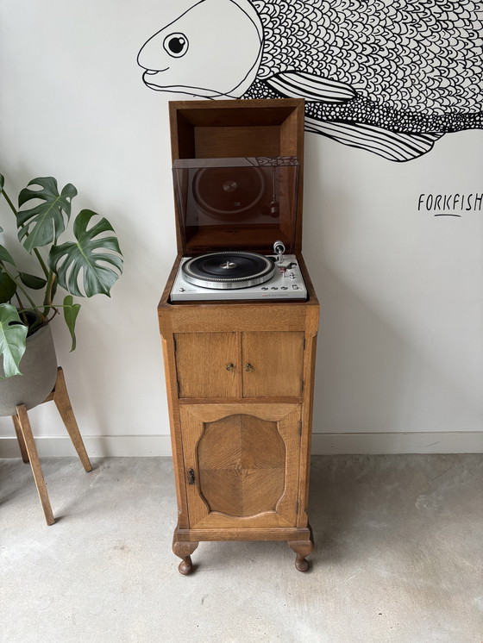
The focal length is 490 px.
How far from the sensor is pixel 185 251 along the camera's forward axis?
60.1 inches

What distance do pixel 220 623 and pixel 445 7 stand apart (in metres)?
1.86

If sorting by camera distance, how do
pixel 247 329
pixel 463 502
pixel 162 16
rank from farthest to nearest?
pixel 463 502 > pixel 162 16 > pixel 247 329

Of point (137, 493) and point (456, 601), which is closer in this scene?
point (456, 601)

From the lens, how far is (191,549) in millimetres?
1465

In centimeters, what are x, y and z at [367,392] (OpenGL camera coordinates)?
(49, -27, -188)

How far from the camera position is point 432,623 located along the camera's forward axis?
1336mm

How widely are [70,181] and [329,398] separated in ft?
3.99

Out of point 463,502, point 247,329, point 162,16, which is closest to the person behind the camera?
point 247,329

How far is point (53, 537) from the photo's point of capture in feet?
5.33

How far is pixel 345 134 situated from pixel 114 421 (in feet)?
4.45

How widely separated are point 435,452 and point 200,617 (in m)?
1.12

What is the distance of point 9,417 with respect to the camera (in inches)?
76.3

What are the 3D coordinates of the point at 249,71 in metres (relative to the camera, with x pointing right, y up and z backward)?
(0.02, 0.75, -1.46)

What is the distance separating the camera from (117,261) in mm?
1407

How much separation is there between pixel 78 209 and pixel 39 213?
22cm

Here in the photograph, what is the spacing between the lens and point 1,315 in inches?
51.4

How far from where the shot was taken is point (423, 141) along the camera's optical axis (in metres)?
1.52

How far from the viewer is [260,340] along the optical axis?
4.02 feet

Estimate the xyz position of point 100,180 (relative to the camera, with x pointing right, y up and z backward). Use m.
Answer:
(-0.46, 0.46, -1.59)

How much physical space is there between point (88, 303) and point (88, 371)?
0.28 metres

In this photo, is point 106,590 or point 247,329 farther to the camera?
point 106,590

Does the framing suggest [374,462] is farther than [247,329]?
Yes
